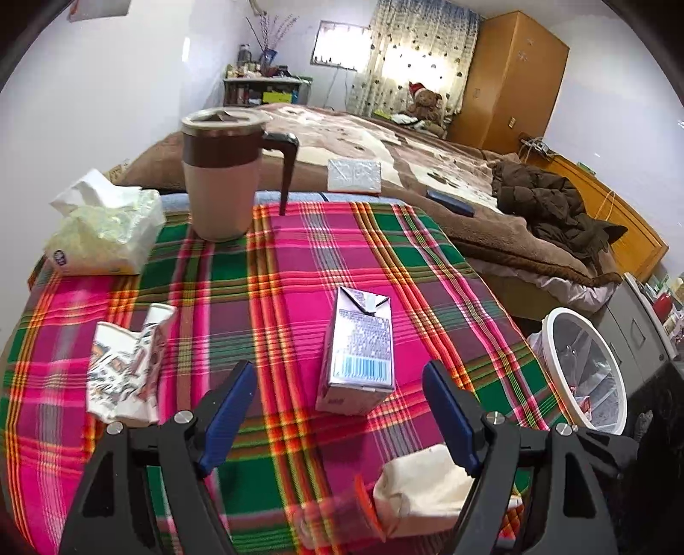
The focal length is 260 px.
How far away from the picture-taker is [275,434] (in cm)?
14.8

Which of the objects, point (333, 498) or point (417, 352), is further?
point (417, 352)

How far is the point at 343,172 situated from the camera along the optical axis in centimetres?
41.1

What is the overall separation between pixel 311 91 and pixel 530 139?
1.99 metres

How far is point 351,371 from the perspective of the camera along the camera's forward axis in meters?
0.13

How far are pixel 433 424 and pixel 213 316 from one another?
0.19 metres

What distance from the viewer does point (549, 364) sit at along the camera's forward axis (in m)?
0.24

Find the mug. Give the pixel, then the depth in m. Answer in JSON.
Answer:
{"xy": [222, 175], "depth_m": 0.208}

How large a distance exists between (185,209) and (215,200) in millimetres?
100

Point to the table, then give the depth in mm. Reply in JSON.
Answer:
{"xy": [299, 239], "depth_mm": 288}

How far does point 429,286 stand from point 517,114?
7.022 ft

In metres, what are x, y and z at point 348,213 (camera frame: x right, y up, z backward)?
(0.014, 0.110, -0.344)

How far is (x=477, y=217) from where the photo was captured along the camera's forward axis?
2.164 feet

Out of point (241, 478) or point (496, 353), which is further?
point (496, 353)

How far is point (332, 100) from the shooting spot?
2.04 m

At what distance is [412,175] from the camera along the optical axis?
2.508ft

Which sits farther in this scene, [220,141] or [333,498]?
[220,141]

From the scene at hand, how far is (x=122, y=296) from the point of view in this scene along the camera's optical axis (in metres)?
0.18

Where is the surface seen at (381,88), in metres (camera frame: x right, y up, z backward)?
(0.410, 1.948, -1.888)
